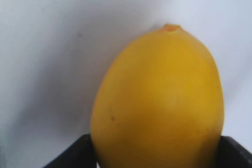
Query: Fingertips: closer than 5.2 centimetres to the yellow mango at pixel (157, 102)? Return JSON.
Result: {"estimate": true}
